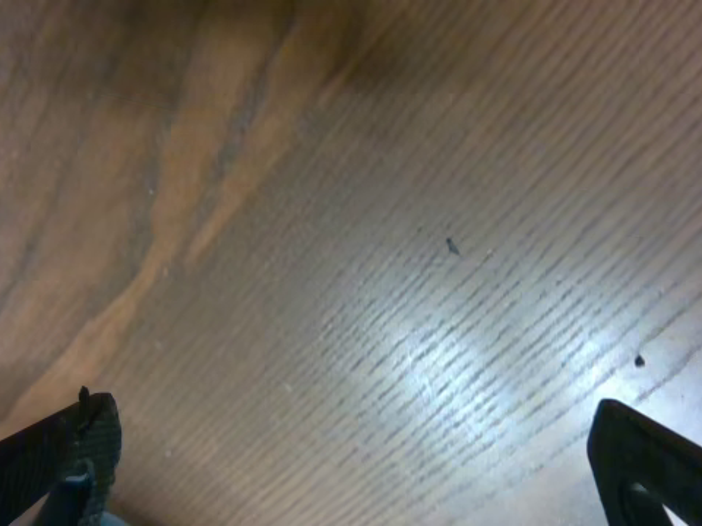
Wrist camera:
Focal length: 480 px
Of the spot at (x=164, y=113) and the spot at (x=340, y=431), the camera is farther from the spot at (x=340, y=431).
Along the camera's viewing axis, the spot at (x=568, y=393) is 18.5 centimeters out.
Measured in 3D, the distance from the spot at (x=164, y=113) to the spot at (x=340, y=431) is 14.1 centimeters.
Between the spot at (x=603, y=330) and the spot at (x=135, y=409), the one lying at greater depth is the spot at (x=135, y=409).
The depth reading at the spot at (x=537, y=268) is 16.9 centimeters.
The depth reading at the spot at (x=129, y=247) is 18.0 centimeters.
